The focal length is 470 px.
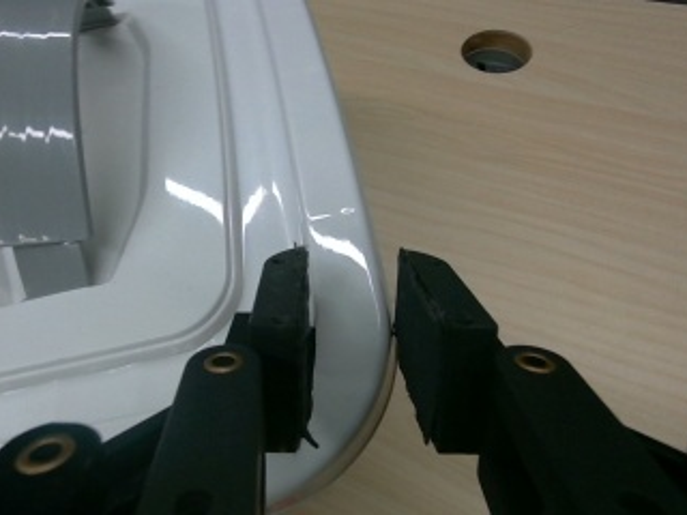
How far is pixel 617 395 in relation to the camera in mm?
224

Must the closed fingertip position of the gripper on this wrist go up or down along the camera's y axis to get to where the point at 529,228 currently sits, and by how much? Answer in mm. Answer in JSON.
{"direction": "up", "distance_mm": 23}

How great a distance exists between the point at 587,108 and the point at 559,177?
0.206ft

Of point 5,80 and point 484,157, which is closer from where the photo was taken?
point 5,80

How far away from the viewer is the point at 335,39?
372 millimetres

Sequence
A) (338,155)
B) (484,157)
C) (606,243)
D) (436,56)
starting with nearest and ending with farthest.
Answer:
(338,155), (606,243), (484,157), (436,56)

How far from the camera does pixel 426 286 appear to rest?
0.088m

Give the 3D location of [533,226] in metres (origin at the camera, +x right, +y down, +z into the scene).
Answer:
(0.107, -0.018, 0.272)

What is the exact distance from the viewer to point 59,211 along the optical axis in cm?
16.9

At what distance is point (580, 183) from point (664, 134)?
0.067m

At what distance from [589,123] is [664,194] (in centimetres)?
6.4

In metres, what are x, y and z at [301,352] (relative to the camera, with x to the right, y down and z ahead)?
(-0.007, 0.016, 0.077)

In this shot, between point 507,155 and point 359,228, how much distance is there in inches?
7.96

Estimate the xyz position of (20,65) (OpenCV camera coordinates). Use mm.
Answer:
(-121, -72, 166)

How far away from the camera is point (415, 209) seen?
0.931 ft

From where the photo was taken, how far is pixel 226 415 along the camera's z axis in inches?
2.34

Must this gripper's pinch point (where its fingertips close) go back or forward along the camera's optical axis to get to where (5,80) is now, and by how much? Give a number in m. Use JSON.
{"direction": "forward", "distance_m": 0.052}

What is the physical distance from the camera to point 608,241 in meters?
0.264

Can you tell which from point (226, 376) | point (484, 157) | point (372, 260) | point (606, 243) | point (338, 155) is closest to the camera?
point (226, 376)

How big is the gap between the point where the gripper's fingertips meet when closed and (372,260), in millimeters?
13

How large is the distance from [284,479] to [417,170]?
234 mm

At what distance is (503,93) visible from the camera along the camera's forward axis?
1.072 ft

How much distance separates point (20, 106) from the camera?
0.165 metres

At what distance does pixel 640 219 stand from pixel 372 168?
15.5 cm

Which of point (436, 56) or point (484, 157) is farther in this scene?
point (436, 56)

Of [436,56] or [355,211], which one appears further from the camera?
[436,56]

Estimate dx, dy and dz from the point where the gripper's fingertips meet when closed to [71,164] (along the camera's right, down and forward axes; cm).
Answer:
(-10.3, -4.1, 5.5)
